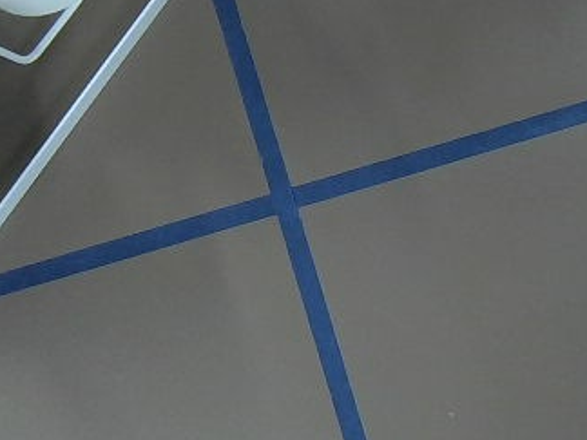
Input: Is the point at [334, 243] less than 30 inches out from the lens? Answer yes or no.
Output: yes
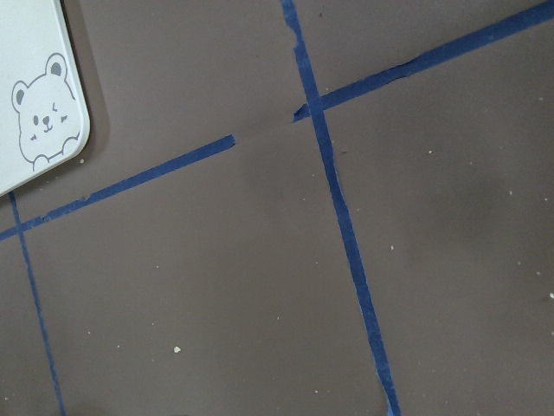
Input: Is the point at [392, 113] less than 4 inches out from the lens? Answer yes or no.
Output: no
